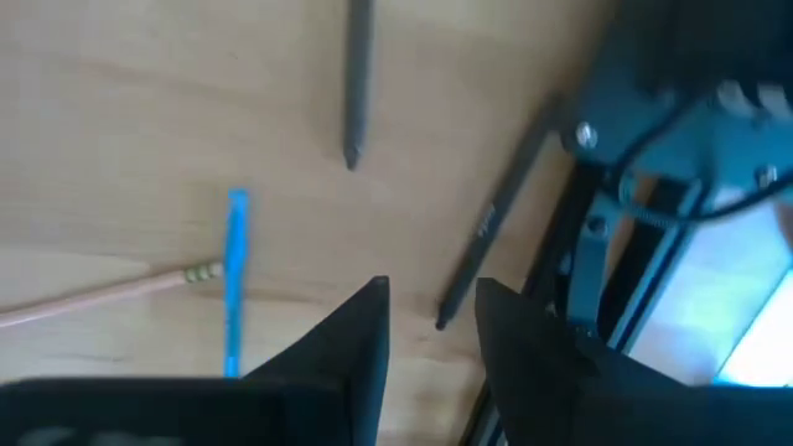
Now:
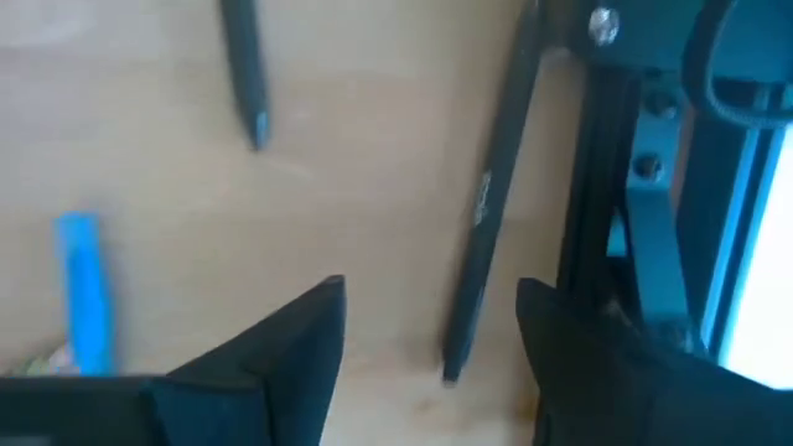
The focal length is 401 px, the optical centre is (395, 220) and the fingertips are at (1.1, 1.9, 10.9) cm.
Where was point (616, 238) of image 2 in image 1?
[565, 265]
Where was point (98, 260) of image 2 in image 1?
[246, 219]
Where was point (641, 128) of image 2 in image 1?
[598, 199]
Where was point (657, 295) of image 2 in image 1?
[578, 306]
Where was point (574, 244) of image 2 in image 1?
[538, 263]
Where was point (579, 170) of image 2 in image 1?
[555, 216]
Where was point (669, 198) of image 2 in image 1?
[607, 248]
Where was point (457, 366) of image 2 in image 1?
[446, 319]
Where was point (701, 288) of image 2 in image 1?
[617, 308]
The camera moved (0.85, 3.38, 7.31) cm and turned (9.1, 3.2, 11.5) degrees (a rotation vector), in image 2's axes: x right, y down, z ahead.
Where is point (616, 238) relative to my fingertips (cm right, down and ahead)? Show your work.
Match in image 1: (565, 265)
Lens distortion: small
Without the rotation = (565, 265) rotated by (-9.1, -3.2, -11.5) degrees = (555, 296)
Parallax in x = 555 - 616 = -61 px
Pixels from centre = 555 - 395 = 160 px
Depth = (focal length * move right - pixels from centre * move ahead) / parallax = (401 * 0.85 - 160 * 7.31) / (-61) = (340.85 - 1169.6) / (-61) = -828.75 / (-61) = 13.6 cm
Right of the camera = (x - centre x) * depth / focal length = (616 - 395) * 13.6 / 401 = 7.5 cm
Down from the camera = (y - centre y) * depth / focal length = (238 - 220) * 13.6 / 401 = 0.6 cm
Offset = (right, down, depth) - fingertips = (7.5, 0.6, 13.6) - (1.1, 1.9, 10.9) = (6.4, -1.3, 2.7) cm
Between the fingers? no
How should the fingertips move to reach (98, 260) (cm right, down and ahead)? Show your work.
Match in image 1: (246, 219)
Lens distortion: small
Without the rotation = (246, 219) rotated by (-9.1, -3.2, -11.5) degrees = (226, 317)
Parallax in x = 226 - 98 = 128 px
Pixels from centre = 226 - 395 = -169 px
Depth = (focal length * move right - pixels from centre * move ahead) / parallax = (401 * 0.85 - (-169) * 7.31) / 128 = (340.85 - (-1235.39)) / 128 = 1576.24 / 128 = 12.3 cm
Right of the camera = (x - centre x) * depth / focal length = (98 - 395) * 12.3 / 401 = -9.1 cm
Down from the camera = (y - centre y) * depth / focal length = (260 - 220) * 12.3 / 401 = 1.2 cm
Offset = (right, down, depth) - fingertips = (-9.1, 1.2, 12.3) - (1.1, 1.9, 10.9) = (-10.2, -0.7, 1.4) cm
Between the fingers? no
